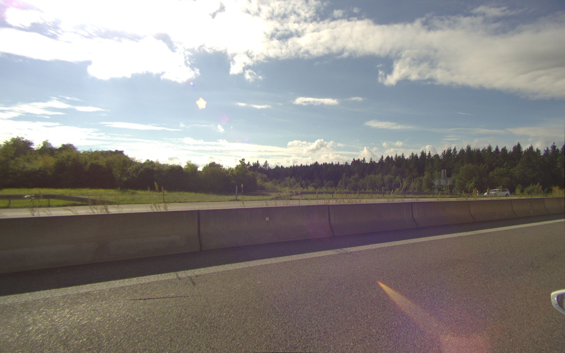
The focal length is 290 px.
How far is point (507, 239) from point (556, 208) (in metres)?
12.3

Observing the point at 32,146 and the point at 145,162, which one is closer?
the point at 145,162

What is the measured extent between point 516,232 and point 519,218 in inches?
173

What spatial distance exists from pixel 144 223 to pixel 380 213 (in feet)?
21.6

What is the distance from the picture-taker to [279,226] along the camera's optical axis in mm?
7022

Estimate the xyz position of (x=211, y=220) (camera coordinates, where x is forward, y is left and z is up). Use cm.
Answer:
(623, 158, -87)

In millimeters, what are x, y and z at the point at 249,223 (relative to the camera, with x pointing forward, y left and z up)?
(6719, 809, -1003)

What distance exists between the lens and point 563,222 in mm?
10478

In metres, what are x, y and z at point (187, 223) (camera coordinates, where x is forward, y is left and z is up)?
(6.01, 2.01, -0.89)

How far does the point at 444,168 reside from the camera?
45.3 m

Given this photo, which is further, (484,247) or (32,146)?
(32,146)

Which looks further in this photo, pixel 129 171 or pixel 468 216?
pixel 129 171

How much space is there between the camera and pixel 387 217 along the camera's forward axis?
29.5 feet

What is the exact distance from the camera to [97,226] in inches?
204

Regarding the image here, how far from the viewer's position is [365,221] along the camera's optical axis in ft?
27.8

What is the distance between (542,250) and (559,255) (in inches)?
13.3

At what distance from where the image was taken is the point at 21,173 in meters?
13.1

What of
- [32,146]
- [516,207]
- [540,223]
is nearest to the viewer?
[540,223]

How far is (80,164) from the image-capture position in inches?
1615

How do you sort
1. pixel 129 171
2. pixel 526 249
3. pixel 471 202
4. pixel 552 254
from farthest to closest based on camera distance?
pixel 129 171, pixel 471 202, pixel 526 249, pixel 552 254

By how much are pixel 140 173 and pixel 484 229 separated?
39344 millimetres

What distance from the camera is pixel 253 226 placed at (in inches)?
262

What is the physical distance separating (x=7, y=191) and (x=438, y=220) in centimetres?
1788
